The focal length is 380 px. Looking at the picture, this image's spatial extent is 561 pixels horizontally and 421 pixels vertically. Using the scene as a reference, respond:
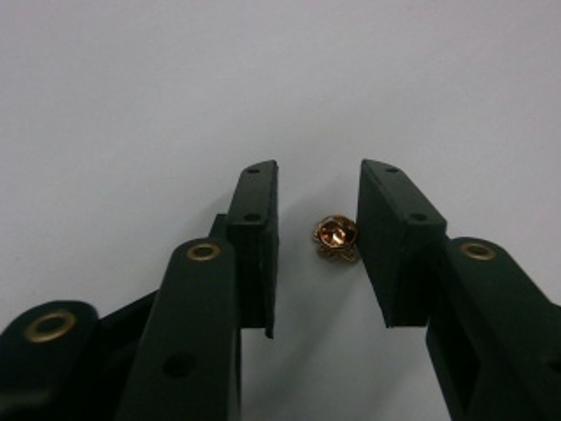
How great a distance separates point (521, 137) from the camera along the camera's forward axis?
125 millimetres

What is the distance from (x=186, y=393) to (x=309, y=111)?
4.15 inches

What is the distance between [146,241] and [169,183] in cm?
2.0

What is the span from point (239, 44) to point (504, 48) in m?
0.101

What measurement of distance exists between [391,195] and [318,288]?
38mm

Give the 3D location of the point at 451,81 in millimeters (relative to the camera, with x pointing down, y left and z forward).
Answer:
(-47, -62, 136)

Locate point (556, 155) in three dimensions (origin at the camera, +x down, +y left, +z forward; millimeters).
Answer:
(-18, -92, 122)

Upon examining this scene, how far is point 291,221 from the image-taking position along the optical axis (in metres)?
0.114

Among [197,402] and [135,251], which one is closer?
[197,402]

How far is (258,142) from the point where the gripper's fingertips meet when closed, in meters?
0.030

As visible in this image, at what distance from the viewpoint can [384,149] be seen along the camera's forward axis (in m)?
0.124

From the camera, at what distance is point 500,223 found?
0.113 meters

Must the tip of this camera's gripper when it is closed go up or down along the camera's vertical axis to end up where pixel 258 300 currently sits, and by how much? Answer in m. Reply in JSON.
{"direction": "down", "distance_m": 0.022}

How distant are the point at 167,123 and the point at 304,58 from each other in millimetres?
55

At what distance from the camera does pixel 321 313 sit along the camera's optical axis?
0.103 metres

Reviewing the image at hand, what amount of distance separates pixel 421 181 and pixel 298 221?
0.041m

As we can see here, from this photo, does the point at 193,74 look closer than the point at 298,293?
No

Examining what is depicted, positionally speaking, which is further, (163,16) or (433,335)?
(163,16)

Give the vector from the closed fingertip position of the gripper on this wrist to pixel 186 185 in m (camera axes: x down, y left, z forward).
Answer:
(-0.003, 0.038, 0.013)

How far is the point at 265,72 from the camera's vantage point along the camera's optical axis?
0.139m

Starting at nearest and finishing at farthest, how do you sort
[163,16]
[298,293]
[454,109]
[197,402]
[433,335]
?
[197,402]
[433,335]
[298,293]
[454,109]
[163,16]

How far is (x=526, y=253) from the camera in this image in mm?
109

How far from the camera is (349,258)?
0.355 ft

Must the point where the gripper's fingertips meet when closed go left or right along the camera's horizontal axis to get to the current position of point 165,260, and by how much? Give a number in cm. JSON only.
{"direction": "left", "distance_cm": 4.1}

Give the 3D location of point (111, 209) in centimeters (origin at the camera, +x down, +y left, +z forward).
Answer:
(0.0, 5.1, 11.7)

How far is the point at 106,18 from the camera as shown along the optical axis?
152mm

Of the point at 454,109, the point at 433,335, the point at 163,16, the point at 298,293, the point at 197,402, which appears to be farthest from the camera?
the point at 163,16
